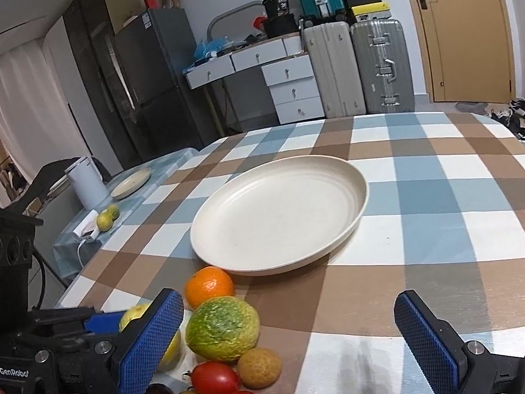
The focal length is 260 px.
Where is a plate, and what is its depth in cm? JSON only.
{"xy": [289, 210], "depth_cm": 30.6}
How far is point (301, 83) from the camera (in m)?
1.710
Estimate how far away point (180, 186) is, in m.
0.482
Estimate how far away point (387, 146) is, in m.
0.380
